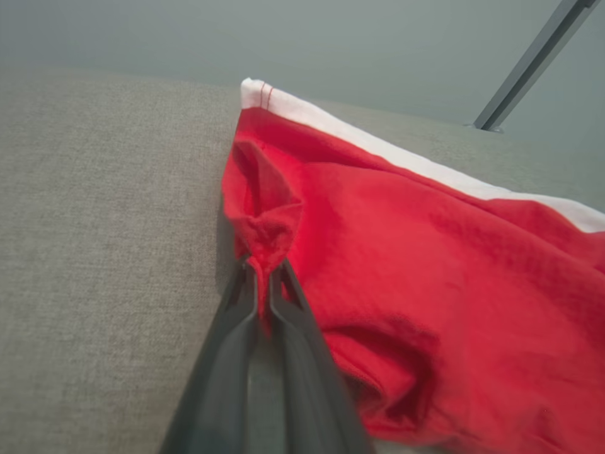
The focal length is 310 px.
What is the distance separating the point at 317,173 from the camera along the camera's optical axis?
0.504 feet

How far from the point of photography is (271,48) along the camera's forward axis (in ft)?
1.63

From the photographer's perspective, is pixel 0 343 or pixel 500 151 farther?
pixel 500 151

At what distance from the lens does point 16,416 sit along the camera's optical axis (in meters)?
0.08

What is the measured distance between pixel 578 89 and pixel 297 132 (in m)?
0.78

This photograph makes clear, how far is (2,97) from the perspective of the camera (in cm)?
16.2

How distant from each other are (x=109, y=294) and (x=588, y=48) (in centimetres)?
83.8

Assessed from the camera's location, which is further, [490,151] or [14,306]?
[490,151]

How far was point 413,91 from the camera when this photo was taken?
1.959ft

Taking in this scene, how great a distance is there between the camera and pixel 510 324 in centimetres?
13.1

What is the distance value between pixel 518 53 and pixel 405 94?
0.655 ft

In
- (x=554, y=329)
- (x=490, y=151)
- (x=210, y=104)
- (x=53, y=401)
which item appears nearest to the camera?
(x=53, y=401)

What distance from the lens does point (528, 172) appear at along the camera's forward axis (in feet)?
0.91

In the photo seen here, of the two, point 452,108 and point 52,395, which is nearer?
point 52,395

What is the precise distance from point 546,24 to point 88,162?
710mm

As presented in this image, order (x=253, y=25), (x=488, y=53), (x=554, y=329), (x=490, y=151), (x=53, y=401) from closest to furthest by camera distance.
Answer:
(x=53, y=401) < (x=554, y=329) < (x=490, y=151) < (x=253, y=25) < (x=488, y=53)

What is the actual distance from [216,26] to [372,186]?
44.7 centimetres

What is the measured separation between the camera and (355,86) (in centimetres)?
56.8

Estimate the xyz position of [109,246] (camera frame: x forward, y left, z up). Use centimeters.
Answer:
(11.8, 7.8, -0.8)

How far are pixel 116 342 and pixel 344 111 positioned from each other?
234 millimetres

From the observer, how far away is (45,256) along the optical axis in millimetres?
108

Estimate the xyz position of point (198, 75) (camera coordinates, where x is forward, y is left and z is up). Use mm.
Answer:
(503, 170, 249)

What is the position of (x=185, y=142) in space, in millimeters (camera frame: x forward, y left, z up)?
(174, 67, 49)
